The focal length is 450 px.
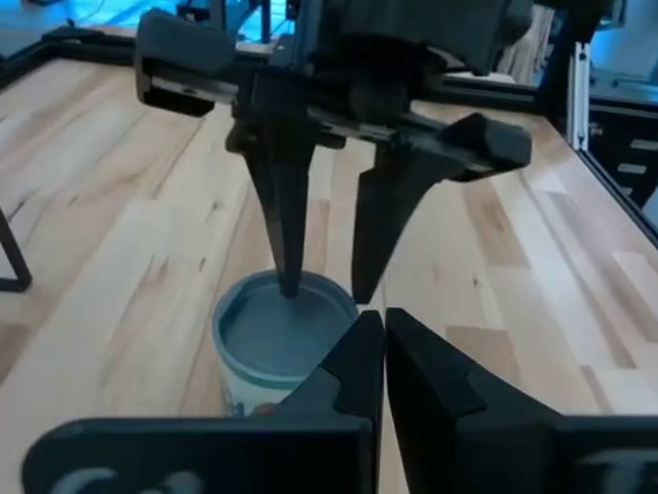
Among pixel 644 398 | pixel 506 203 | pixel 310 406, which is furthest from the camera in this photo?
pixel 506 203

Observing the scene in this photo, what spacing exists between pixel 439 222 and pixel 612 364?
182mm

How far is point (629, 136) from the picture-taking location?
2.287ft

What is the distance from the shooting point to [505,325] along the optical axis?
1.043 feet

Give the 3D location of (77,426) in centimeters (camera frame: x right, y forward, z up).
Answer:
(-2.0, 3.6, -1.4)

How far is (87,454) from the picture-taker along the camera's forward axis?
0.036 m

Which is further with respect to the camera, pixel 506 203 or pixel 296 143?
pixel 506 203

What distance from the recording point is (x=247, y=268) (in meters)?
0.339

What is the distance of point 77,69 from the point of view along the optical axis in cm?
61.3

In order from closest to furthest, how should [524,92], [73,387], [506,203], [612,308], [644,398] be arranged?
[73,387]
[644,398]
[612,308]
[506,203]
[524,92]

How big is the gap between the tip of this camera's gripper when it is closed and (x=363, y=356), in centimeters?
3.2

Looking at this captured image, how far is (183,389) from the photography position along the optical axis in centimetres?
25.4

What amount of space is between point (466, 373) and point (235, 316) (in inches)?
5.66

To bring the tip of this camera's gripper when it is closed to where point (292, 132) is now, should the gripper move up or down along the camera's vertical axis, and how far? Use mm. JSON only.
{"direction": "up", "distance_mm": 66}

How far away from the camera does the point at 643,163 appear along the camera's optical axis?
72.9 centimetres

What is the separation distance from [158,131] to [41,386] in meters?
0.327

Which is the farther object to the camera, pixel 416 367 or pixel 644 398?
pixel 644 398

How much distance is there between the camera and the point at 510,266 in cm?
37.4

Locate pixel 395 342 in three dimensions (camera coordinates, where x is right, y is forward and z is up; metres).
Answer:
(0.013, 0.089, -0.019)

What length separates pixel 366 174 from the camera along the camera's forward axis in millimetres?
231

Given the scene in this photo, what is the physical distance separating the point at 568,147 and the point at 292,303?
53.7cm

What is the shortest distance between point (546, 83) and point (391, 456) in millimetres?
626

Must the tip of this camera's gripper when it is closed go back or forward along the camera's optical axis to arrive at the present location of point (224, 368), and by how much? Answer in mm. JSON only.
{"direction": "forward", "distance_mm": 75}

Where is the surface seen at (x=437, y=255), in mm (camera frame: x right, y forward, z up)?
(93, 376, -8)

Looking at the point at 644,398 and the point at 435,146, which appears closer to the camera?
the point at 435,146

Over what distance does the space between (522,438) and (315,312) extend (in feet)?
0.544

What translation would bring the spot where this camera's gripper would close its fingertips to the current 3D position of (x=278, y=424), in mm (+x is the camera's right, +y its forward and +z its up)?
(-17, -74, 6)
